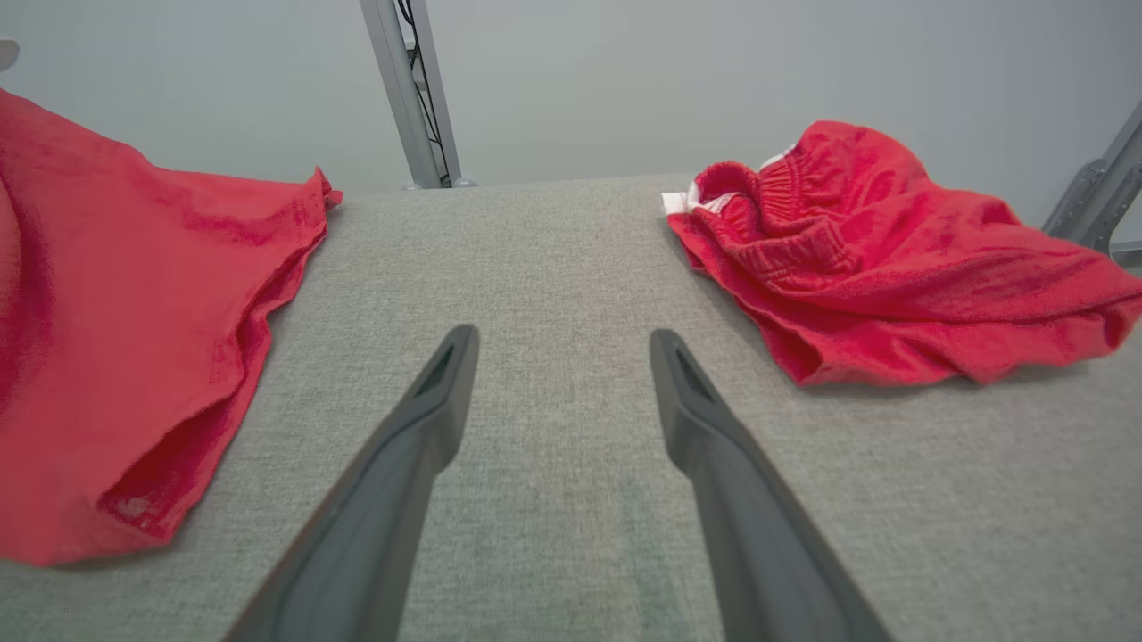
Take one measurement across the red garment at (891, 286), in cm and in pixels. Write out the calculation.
Actual span ~ 16.2 cm
Opposite edges: (696, 179), (1031, 363)
Span in pixels = sqrt((1031 - 696)**2 + (363 - 179)**2) = 382 px
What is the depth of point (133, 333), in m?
0.182
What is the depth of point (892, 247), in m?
0.170
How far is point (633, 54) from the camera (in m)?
0.540
